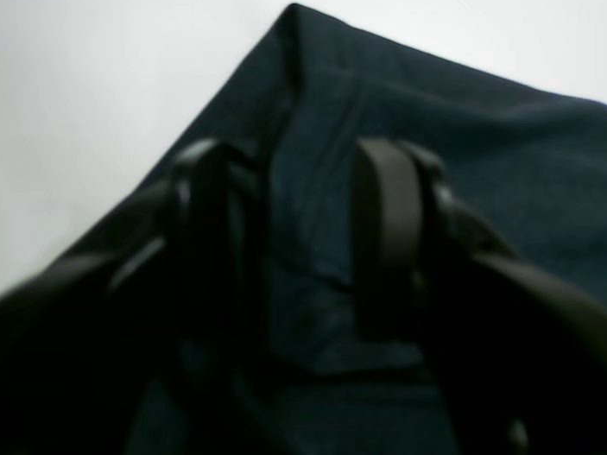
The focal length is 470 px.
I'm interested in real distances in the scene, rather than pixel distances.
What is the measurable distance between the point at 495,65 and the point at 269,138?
106mm

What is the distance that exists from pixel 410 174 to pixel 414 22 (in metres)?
0.12

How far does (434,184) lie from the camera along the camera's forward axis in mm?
92

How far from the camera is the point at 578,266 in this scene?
15.9cm

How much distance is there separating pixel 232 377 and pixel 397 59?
0.417 ft

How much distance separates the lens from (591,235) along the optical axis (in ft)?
0.53

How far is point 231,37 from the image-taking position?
171 millimetres

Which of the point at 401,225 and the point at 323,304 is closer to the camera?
the point at 401,225

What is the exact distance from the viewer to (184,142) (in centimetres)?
15.5

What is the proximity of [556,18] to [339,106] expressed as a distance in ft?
0.40

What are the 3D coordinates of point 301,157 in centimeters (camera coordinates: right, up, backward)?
(-0.1, 2.2, -14.8)

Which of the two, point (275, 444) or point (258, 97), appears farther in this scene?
point (258, 97)

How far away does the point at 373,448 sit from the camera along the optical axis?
0.13 meters

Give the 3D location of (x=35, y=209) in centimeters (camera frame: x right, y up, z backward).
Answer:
(-8.4, 0.6, -14.4)

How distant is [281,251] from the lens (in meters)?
0.14

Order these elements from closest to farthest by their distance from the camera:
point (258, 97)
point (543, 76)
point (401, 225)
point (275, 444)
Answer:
point (401, 225), point (275, 444), point (258, 97), point (543, 76)

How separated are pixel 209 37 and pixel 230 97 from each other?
2.8 centimetres

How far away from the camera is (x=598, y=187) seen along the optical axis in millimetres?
169

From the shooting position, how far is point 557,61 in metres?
0.20

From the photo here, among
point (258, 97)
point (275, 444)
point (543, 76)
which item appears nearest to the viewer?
point (275, 444)

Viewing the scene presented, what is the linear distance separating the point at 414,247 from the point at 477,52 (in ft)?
0.44

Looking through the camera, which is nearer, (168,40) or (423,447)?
(423,447)

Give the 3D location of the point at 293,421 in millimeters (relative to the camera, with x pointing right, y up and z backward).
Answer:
(-3, -52, -130)
